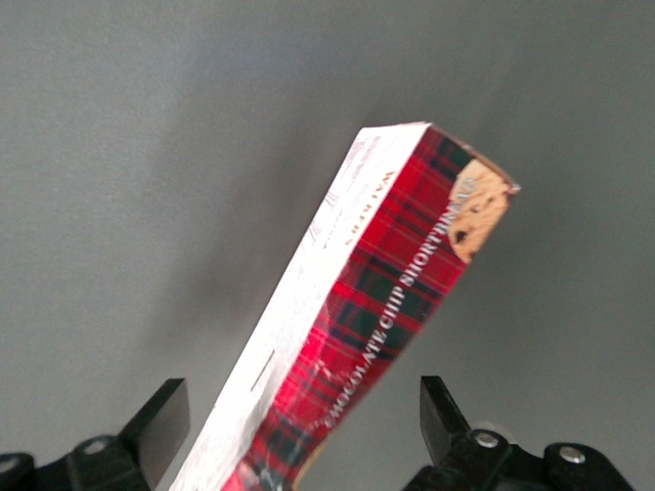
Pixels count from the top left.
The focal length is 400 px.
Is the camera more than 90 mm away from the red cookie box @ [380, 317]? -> yes
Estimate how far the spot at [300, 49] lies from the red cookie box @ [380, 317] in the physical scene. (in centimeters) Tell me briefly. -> The red cookie box @ [380, 317] and the spot at [300, 49] sit about 13.9 cm from each other.
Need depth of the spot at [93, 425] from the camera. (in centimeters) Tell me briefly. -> Measured from the camera, the spot at [93, 425] is 22.2 cm away.
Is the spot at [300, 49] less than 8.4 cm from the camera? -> no
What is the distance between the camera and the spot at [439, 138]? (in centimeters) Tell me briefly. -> The z-distance from the camera to the spot at [439, 138] is 11.3 cm.
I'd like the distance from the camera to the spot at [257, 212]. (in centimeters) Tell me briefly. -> The z-distance from the camera to the spot at [257, 212] is 20.9 cm.
